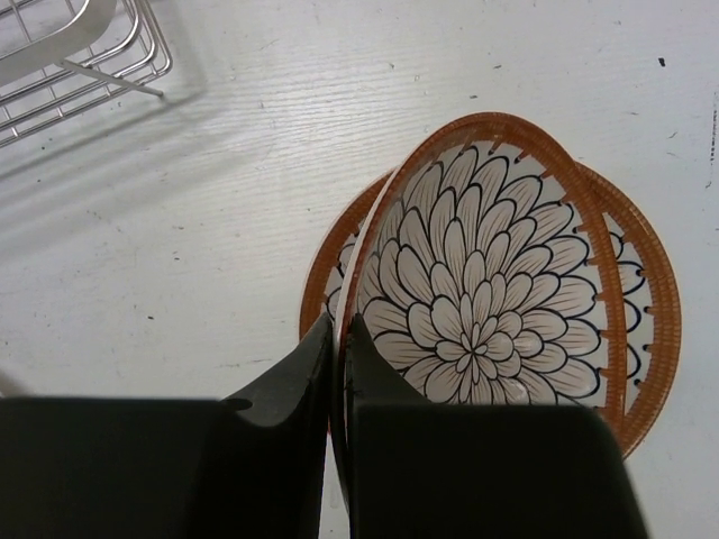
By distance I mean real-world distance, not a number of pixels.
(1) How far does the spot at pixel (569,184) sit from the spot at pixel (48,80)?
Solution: 30.4cm
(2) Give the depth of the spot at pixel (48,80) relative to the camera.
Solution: 26.5cm
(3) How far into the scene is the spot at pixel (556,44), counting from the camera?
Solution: 25.6cm
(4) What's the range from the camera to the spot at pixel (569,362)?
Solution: 21.4cm
